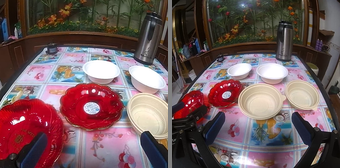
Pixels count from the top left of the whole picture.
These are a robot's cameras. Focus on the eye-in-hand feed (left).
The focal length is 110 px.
(1) gripper aperture needed for the sticker at 92,106?
(A) 14 mm
(B) 46 mm
(C) 25 mm
(D) 83 mm
Solution: (B) 46 mm
(2) Say the depth of the table at 106,154.
(A) 495 mm
(B) 213 mm
(C) 325 mm
Solution: (B) 213 mm
(3) Can you see whether the steel thermos jug at 148,40 or the small dark jar at 51,48 is farther from the camera?
(A) the small dark jar
(B) the steel thermos jug
Solution: (A) the small dark jar
(4) What's the range from the camera to the sticker at 92,106?
(A) 156 mm
(B) 306 mm
(C) 79 mm
Solution: (B) 306 mm
